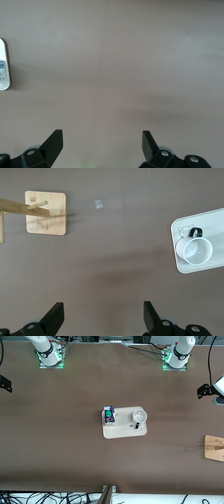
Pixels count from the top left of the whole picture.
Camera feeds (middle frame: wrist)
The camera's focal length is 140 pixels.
In terms of distance from the camera, by what margin does point (26,291) exceed point (47,209)? Measure in cm. Digits only.
8.9
Work out how far the tray seen at (210,220) is from the camera's viewpoint. Measure in cm. Digits only.
50.4
What's the range from the camera to point (9,198)? Measure in cm. Digits only.
53.2
what is distance between the tray seen at (210,220) and point (131,259)
Measure in cm. Digits only.
33.0
Tell me the distance from the viewpoint to the cup seen at (197,250). Measure in cm. Digits only.
51.2
Report the depth value at point (131,259). Measure in cm. Digits only.
54.9
the depth at point (189,220)? Measure in cm. Digits only.
50.8
